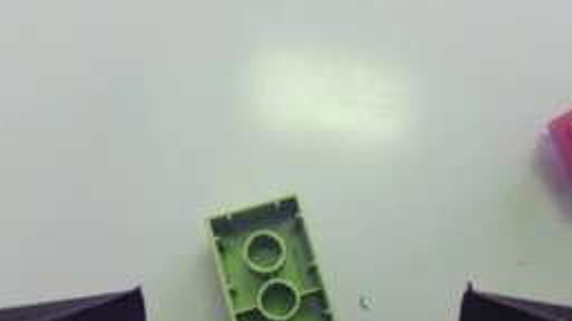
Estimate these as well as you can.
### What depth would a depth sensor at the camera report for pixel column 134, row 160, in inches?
About 7.4 inches

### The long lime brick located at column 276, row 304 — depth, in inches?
About 6.1 inches

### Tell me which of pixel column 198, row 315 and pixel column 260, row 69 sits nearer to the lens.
Pixel column 198, row 315

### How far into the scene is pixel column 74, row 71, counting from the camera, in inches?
About 7.8 inches

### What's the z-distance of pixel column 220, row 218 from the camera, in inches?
About 6.2 inches

